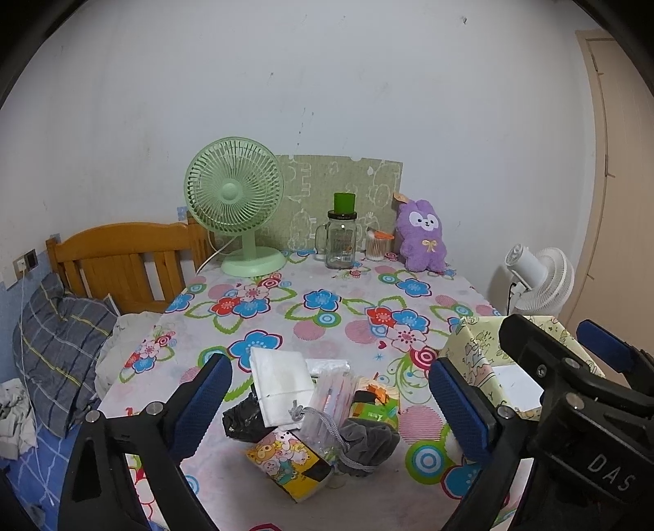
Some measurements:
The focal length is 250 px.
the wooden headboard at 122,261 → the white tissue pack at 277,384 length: 0.840 m
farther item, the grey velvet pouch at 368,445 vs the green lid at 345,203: the green lid
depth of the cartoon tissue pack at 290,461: 0.191 m
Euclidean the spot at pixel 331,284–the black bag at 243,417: 0.377 m
